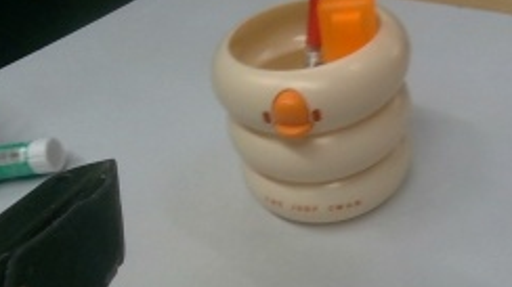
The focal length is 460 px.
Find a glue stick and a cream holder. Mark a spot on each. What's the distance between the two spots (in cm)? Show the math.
Glue stick: pixel (11, 160), depth ≈ 33.4 cm
Cream holder: pixel (315, 118), depth ≈ 20.1 cm
Difference in the image plane ≈ 21.6 cm
Depth difference = 33.4 − 20.1 = 13.3 cm
Straight-line distance = √(difference in the image plane² + depth difference²) = √(21.6² + 13.3²) = 25.4 cm
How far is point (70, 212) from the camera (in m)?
0.070
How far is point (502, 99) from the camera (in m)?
0.315
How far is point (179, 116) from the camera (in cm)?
37.3
